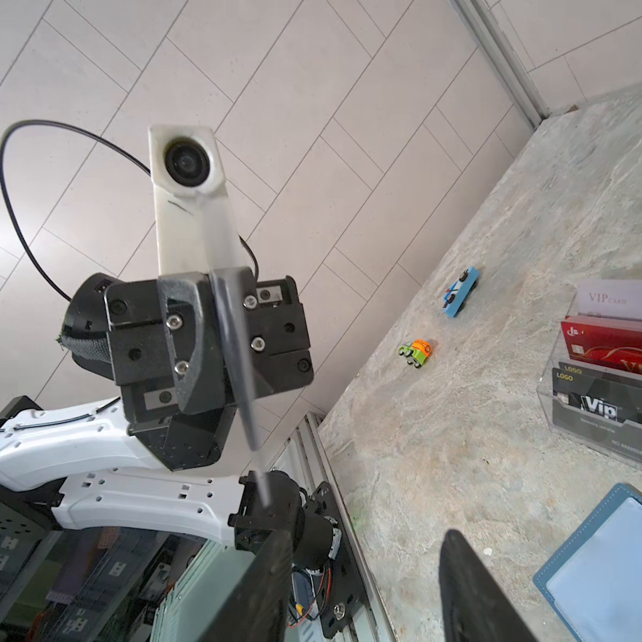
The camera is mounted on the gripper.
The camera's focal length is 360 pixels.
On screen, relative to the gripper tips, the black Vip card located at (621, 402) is higher.
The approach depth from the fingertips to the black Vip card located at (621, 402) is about 17.2 cm.
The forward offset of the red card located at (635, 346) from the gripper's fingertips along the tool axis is 18.8 cm.
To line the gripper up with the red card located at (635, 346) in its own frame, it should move 22.0 cm right and 3.9 cm down.
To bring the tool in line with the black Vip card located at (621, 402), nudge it right.
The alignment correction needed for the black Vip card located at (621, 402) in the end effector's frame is 21.1 cm right and 7.8 cm down.
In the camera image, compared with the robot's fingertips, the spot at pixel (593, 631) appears lower.
